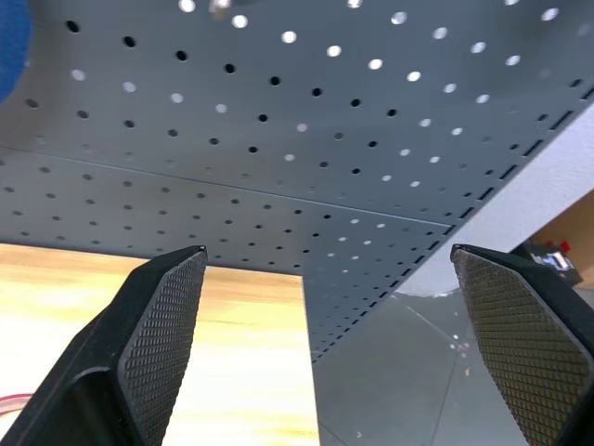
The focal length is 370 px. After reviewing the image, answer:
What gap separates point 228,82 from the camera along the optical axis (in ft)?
0.619

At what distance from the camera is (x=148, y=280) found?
0.245 feet

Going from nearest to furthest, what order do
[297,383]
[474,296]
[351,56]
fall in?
[474,296] → [351,56] → [297,383]

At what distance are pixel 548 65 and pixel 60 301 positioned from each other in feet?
1.125

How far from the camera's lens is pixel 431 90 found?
0.650 feet

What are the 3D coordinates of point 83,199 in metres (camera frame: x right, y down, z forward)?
(-0.144, -0.016, 0.249)

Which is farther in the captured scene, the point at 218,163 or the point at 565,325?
the point at 218,163

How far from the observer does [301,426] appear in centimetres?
25.0

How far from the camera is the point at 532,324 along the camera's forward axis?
7.0 cm

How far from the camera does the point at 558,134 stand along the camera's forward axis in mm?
234

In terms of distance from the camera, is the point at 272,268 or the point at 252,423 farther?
the point at 272,268

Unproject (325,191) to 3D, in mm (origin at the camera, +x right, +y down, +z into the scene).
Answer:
(22, -22, 257)

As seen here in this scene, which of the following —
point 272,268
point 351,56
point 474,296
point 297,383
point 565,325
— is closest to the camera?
point 565,325

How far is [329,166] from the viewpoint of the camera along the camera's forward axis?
0.789ft

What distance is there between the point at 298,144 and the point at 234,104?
46 mm

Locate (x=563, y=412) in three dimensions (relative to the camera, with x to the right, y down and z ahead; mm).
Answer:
(46, 32, 62)

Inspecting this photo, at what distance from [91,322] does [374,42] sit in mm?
168

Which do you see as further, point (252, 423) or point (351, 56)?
point (252, 423)

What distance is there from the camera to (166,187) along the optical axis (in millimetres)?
243

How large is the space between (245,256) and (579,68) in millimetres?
255

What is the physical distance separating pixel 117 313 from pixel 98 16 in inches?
5.97

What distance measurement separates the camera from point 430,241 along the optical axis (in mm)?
329
